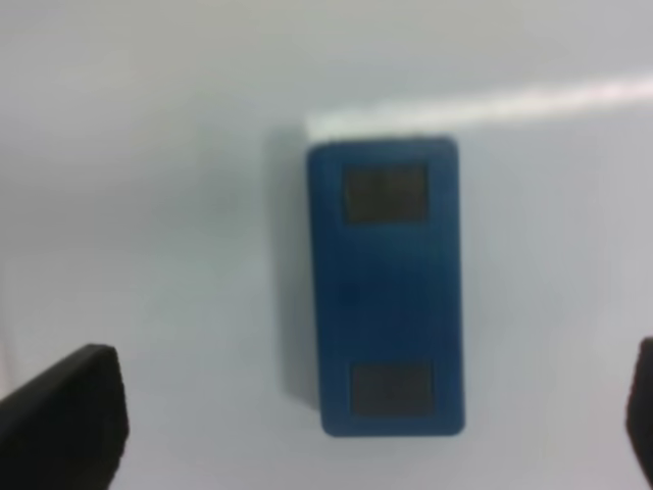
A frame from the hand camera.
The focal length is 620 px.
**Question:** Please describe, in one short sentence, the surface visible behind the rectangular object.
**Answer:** The surface is plain, smooth and whitish-grey, with a bright streak of reflected light.

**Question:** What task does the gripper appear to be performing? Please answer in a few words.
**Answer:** Approaching a rectangular object, apparently to grasp it

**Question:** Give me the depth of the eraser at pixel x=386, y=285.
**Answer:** 20.6cm

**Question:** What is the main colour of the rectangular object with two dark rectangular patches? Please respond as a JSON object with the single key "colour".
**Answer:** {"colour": "blue"}

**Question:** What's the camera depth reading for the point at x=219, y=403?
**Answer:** 23.5cm

